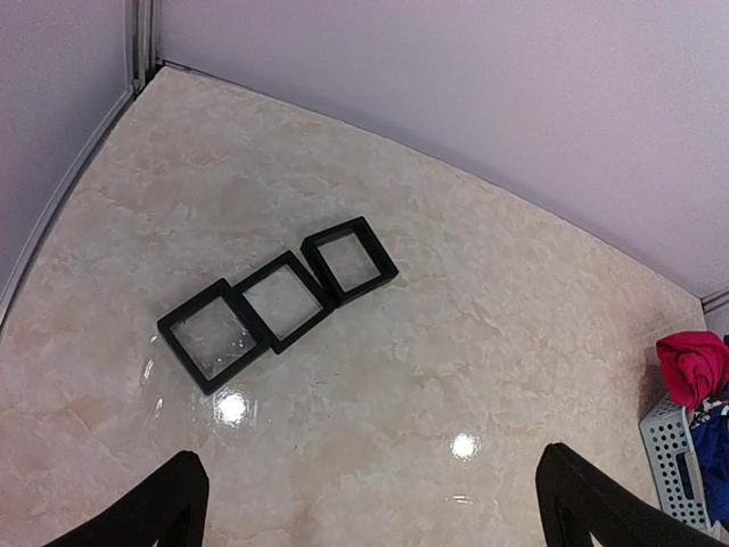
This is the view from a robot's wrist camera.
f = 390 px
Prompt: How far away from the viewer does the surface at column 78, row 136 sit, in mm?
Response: I'd estimate 357 millimetres.

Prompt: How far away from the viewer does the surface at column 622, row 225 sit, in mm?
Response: I'd estimate 563 millimetres.

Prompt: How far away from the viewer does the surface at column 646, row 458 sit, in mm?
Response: I'd estimate 425 millimetres.

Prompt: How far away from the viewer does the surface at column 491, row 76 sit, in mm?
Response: I'd estimate 402 millimetres.

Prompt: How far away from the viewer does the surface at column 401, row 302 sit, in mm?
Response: I'd estimate 392 millimetres.

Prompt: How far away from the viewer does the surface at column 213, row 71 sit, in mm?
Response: I'd estimate 445 millimetres.

